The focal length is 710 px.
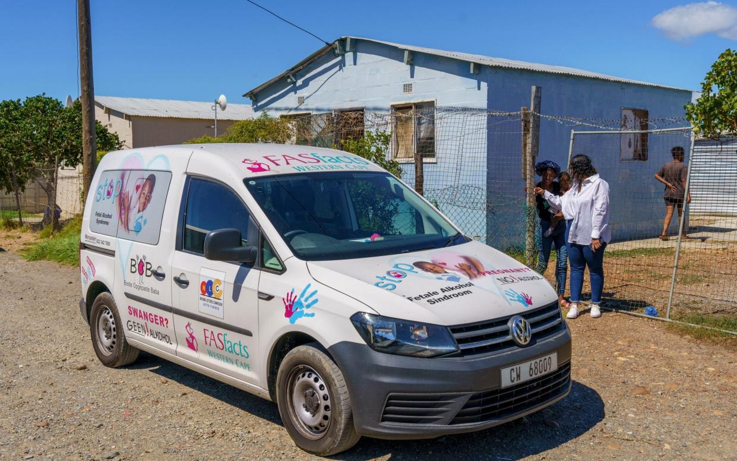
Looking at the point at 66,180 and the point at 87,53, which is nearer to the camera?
the point at 87,53

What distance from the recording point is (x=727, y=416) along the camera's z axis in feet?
16.7

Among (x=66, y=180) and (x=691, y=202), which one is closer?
(x=691, y=202)

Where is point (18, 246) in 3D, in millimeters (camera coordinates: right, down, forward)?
(-8145, 380, 16484)

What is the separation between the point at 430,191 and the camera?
11.8 m

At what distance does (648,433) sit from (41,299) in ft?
27.3

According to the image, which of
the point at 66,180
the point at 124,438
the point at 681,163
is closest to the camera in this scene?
the point at 124,438

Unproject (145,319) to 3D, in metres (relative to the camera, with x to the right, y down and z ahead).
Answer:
(-1.81, 0.72, 5.74)

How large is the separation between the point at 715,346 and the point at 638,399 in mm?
1717

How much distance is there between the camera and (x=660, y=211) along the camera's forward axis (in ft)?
45.4

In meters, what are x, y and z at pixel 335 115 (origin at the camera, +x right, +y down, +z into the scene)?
(-0.67, -2.32, 14.28)

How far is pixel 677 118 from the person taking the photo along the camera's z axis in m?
15.7

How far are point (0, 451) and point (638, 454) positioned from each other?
4.14m

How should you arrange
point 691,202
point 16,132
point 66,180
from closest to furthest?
point 691,202, point 16,132, point 66,180

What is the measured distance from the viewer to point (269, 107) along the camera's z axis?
16.4 m

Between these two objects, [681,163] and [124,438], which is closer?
[124,438]

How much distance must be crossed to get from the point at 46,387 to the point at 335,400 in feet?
10.4

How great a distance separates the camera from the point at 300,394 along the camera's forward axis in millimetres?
4441

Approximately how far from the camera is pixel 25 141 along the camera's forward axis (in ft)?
61.6

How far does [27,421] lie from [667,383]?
499cm

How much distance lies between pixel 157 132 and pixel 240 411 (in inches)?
976

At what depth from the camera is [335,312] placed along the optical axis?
4.15 m

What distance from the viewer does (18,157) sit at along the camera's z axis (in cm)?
1911
